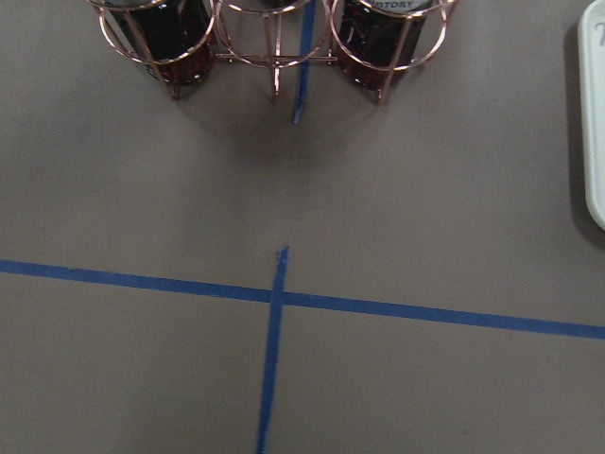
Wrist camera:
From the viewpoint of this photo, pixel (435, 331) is 33.9 cm away.
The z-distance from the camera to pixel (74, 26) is 39.9 cm.
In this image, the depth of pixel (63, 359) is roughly 33.7 cm.
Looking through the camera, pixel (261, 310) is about 34.4 cm away.
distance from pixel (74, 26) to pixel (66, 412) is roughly 33.2 cm
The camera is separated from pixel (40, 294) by 34.8 cm.
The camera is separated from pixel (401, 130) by 37.5 cm.
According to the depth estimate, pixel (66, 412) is 32.9 cm from the camera.
